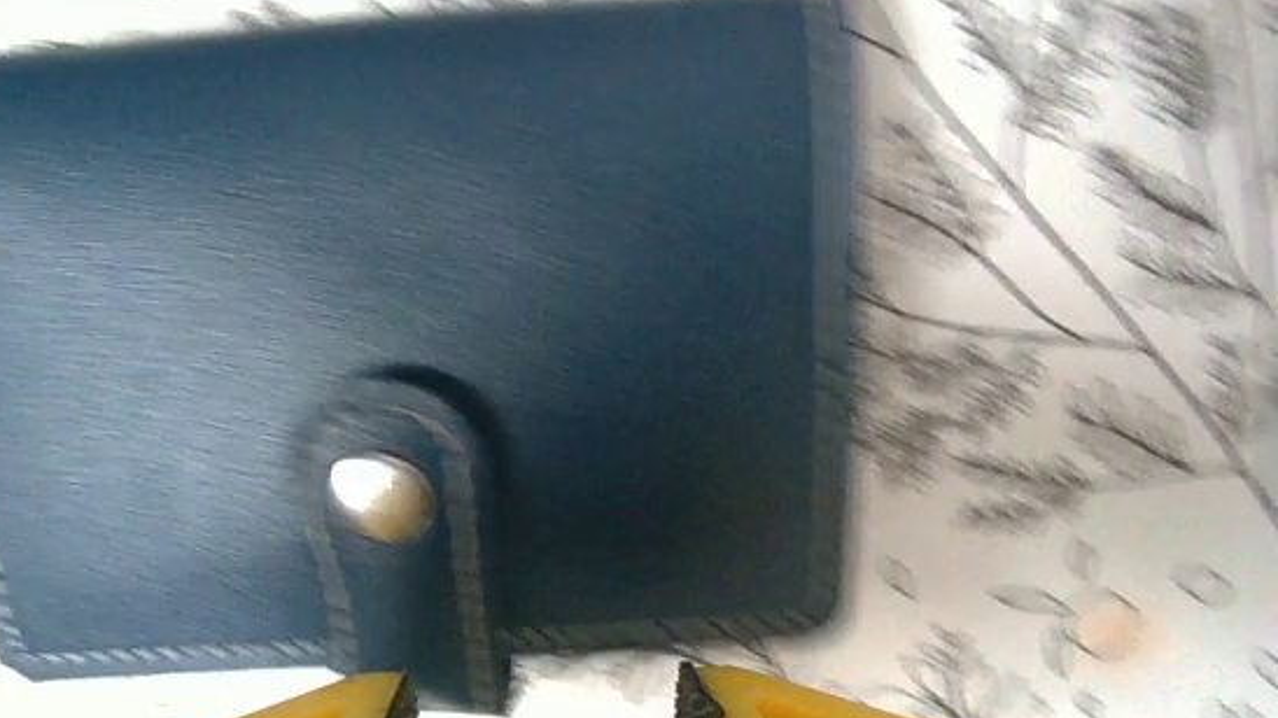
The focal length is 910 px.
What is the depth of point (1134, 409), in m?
0.115
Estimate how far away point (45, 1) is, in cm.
11.0
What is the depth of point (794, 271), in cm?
9.7
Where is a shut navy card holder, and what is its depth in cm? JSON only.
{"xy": [395, 273], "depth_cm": 10.0}
